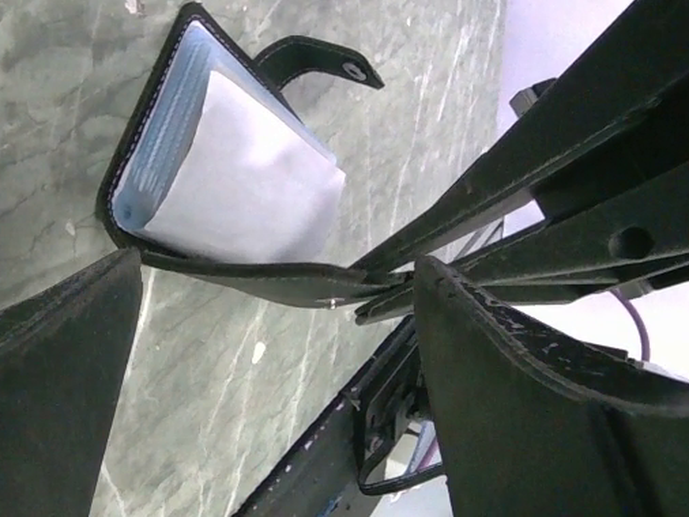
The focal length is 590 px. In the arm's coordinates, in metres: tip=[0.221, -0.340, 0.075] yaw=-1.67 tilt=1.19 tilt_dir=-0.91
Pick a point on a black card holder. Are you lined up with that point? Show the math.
Black card holder: pixel (294, 285)
Spot straight below the gripper: (131, 236)
Error right in the image ≈ 0.019 m
Error up in the image ≈ -0.013 m
Image right, in the arm's axes = (cos(yaw), sin(yaw)) = (cos(-1.67), sin(-1.67)) = (-0.099, -0.995)
Image up, in the arm's axes = (-sin(yaw), cos(yaw)) = (0.995, -0.099)
Move = error right * image right + error up * image up = 0.019 * (-0.099, -0.995) + (-0.013) * (0.995, -0.099) = (-0.015, -0.018) m
Target = tip + move = (0.221, -0.340) + (-0.015, -0.018) = (0.206, -0.358) m
Length of the move = sqrt((-0.015)^2 + (-0.018)^2) = 0.023 m
Lined up (within 0.02 m)? 0.023 >= 0.02, so no
